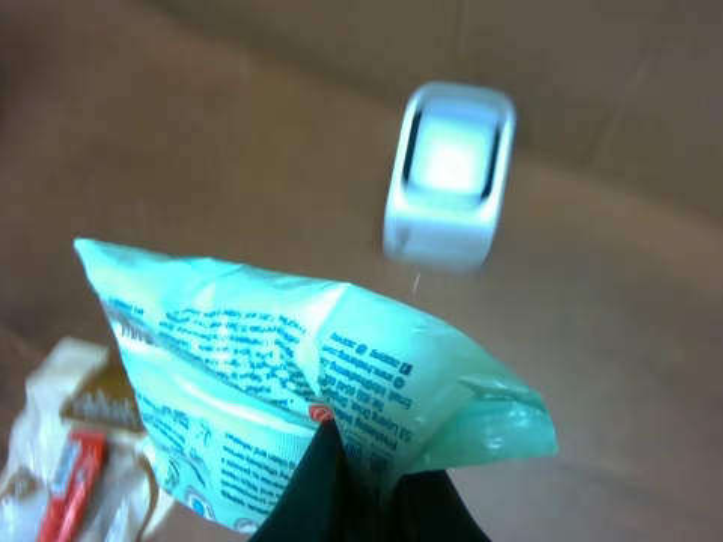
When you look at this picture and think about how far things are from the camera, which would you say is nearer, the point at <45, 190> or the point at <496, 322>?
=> The point at <496, 322>
